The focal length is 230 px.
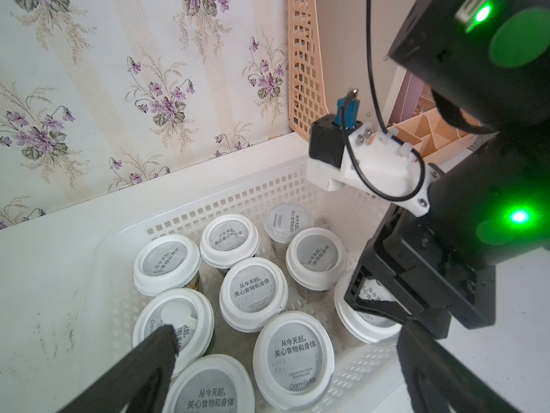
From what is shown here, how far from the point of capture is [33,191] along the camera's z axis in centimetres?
45.7

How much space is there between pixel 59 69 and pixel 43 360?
0.390m

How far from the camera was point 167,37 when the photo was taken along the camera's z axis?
0.424 metres

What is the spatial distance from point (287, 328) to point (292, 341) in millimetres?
11

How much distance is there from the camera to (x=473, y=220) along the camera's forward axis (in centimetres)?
11.9

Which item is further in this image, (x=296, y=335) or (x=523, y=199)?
(x=296, y=335)

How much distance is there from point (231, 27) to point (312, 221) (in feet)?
1.302

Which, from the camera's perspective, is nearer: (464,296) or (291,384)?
(464,296)

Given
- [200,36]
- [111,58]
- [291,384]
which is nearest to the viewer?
[291,384]

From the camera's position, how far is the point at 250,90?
1.778ft

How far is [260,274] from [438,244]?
0.172 m

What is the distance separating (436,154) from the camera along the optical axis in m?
0.450

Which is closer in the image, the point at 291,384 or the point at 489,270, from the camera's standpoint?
the point at 489,270

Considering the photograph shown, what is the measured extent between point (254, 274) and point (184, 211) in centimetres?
12.3

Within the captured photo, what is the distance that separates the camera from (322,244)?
27.9cm

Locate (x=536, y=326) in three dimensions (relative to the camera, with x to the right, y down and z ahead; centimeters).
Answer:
(33.0, 14.1, 27.5)

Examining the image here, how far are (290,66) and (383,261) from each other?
51.8cm

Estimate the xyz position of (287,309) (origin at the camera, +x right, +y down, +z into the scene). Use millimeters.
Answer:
(18, 125, 306)

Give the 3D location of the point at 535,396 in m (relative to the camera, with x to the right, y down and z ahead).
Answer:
(0.277, 0.189, 0.233)

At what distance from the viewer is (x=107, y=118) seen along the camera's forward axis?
450 millimetres

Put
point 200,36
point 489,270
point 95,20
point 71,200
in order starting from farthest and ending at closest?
point 71,200, point 200,36, point 95,20, point 489,270

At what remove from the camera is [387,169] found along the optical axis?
0.149m

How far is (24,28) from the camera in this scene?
349mm
